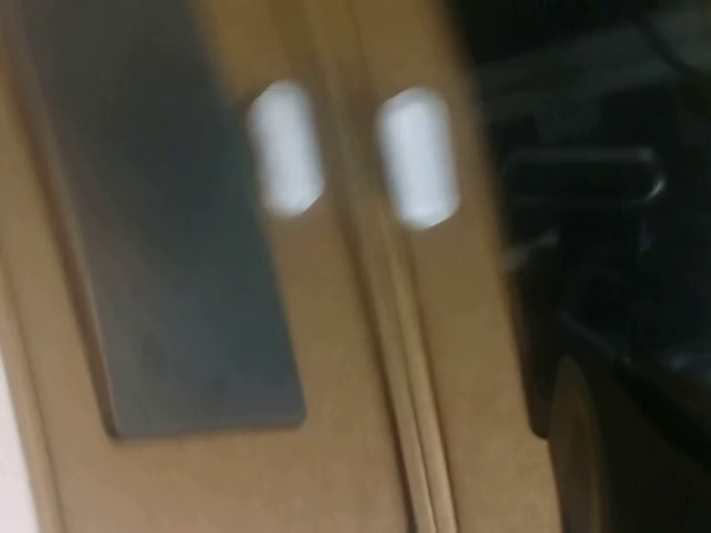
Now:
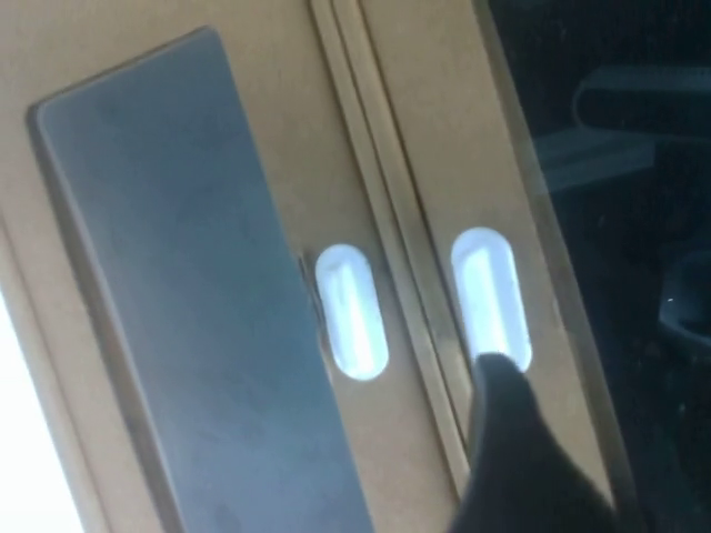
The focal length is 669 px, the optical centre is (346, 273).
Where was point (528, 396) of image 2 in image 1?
on the gripper
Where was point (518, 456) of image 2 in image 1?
on the gripper
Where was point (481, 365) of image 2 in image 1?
on the gripper
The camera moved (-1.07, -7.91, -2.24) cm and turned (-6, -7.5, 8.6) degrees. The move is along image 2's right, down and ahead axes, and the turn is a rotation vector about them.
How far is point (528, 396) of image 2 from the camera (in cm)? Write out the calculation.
Match in image 1: it moves with the camera, so can't triangulate
Depth by eye ≈ 9.5 cm
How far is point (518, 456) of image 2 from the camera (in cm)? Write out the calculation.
Match in image 1: it moves with the camera, so can't triangulate
Depth by eye ≈ 7.5 cm
